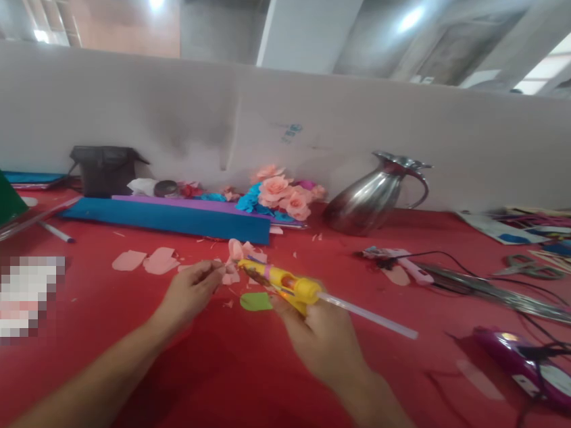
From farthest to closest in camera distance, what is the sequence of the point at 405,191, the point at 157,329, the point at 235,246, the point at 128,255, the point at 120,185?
1. the point at 405,191
2. the point at 120,185
3. the point at 128,255
4. the point at 235,246
5. the point at 157,329

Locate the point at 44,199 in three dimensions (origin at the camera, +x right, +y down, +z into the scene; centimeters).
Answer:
(-61.6, -5.3, 39.9)

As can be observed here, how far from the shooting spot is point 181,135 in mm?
484

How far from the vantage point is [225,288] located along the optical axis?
354 mm

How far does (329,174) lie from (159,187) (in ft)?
1.620

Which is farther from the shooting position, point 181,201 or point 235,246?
point 181,201

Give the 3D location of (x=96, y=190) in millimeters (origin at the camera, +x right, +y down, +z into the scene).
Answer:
(-494, -84, 450)

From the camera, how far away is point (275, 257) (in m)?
0.468

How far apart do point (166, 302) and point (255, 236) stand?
28.5 centimetres

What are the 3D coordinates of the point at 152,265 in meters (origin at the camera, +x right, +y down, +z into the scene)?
(-0.243, 0.128, 0.344)

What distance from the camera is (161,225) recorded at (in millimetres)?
431

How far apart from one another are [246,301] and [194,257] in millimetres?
145

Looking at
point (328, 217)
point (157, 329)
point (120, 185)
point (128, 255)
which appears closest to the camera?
point (157, 329)

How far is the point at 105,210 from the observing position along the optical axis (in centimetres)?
40.4

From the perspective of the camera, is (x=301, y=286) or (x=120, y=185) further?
(x=120, y=185)

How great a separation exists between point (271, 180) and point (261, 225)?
0.148 metres

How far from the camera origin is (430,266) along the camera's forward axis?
0.603 m

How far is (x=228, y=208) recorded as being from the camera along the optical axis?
1.804ft

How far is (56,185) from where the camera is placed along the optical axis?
1.460 feet

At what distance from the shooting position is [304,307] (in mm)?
243

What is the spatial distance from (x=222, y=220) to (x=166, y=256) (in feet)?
0.524

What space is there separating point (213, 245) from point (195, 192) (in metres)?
0.244
